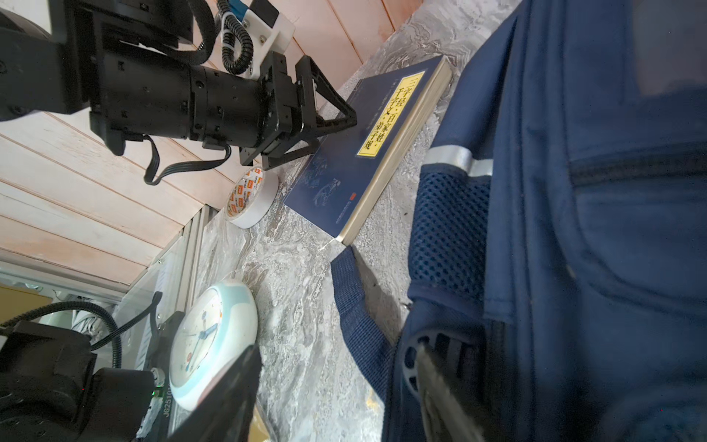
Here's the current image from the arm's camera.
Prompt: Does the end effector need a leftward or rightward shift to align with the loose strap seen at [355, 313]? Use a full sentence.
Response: From the hand's current position, the loose strap seen at [355, 313] is to the right.

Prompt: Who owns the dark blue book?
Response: The photo can't show that.

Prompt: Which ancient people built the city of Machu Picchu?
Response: Machu Picchu was built by the Inca in the 15th century.

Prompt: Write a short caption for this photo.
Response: A black robot gripper reaches toward a book on a cluttered table beside a blue bag.

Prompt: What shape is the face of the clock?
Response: The clock's face is round.

